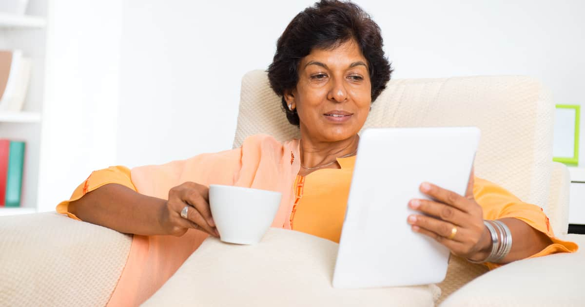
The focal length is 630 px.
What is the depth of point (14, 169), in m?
2.732
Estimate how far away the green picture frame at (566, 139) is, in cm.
281.6
